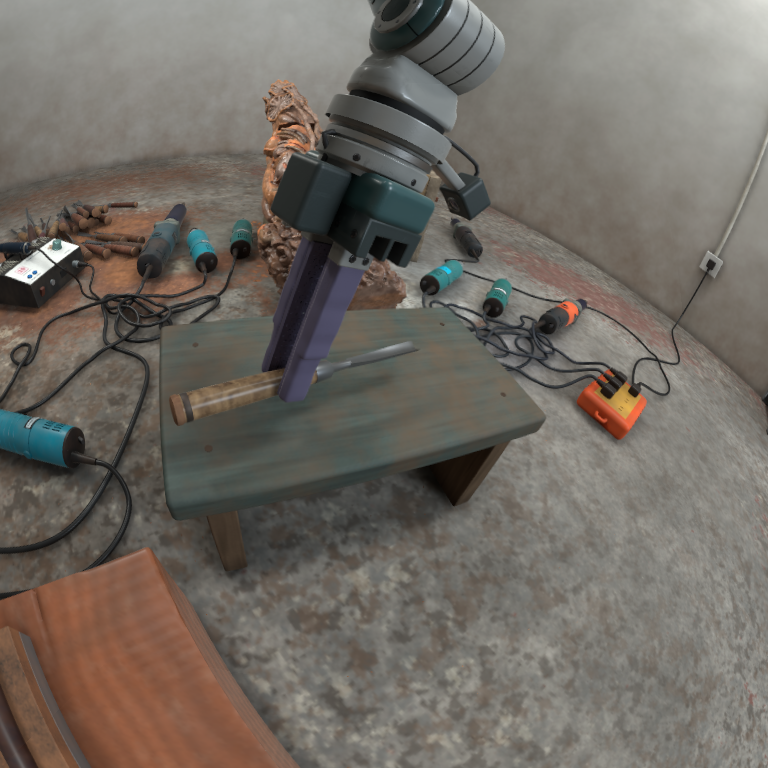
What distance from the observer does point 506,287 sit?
889 millimetres

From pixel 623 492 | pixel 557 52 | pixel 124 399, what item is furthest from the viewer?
pixel 557 52

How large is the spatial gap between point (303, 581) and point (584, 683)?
329mm

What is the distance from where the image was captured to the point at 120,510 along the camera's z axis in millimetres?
331

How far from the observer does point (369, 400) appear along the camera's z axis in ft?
1.039

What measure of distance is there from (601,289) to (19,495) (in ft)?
5.615

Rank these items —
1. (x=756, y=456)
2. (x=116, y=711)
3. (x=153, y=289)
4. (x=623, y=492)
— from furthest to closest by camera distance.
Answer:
1. (x=756, y=456)
2. (x=153, y=289)
3. (x=623, y=492)
4. (x=116, y=711)

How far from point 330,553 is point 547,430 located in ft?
1.337

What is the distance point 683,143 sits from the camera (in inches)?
40.89

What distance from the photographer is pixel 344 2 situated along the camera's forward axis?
142.5cm

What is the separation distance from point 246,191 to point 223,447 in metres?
1.289

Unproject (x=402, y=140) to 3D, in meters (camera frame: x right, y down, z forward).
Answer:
(0.009, -0.114, 0.155)

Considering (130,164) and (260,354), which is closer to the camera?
(260,354)

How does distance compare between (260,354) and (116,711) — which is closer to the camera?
(116,711)

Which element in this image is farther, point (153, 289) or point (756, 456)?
point (756, 456)

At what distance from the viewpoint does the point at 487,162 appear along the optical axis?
1.825 meters

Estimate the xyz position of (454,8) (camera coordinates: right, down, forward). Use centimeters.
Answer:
(3.2, -17.3, 11.4)

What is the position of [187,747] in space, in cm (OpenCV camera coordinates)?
(-10.2, 18.9, 11.6)

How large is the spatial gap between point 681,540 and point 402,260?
636 millimetres

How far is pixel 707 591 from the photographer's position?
388 millimetres

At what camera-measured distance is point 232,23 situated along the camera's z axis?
1221mm

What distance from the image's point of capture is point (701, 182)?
1.050 meters

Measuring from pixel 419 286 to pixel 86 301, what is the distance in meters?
0.726
